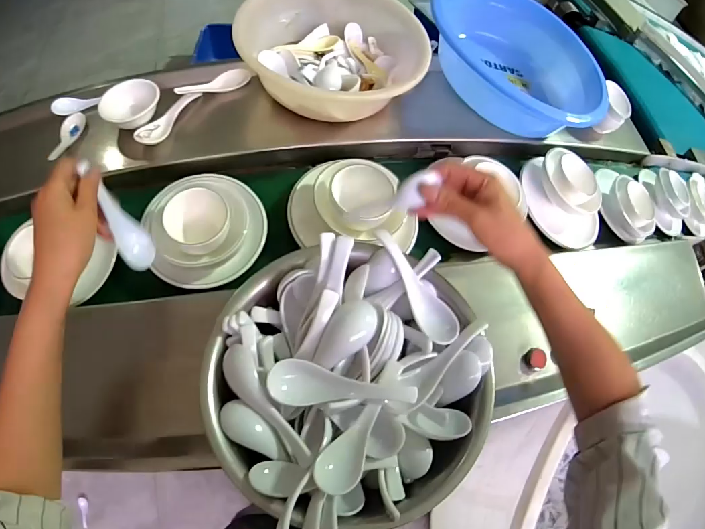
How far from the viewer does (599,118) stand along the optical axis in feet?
1.901

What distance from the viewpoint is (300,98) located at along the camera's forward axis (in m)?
0.506

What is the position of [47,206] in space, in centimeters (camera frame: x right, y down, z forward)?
(-23.5, -5.1, 25.7)

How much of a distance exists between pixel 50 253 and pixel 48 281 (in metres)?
0.022

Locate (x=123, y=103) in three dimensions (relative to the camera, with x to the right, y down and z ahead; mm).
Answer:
(-311, -239, 490)

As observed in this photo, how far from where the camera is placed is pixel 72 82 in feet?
5.015

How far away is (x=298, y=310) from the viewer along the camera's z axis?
372 mm

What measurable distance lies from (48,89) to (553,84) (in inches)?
81.85

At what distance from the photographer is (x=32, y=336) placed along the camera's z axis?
23.1cm

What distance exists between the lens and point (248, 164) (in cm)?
56.4

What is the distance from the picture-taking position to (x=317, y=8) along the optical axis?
57.7 cm

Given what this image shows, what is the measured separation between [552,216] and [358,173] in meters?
0.322

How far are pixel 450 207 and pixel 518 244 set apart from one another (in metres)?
0.069

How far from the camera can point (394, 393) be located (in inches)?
12.40

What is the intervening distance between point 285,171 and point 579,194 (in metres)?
0.447

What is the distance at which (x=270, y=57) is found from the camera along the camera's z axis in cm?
56.0

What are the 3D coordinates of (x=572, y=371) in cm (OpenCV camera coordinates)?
(21.2, 9.2, 33.8)
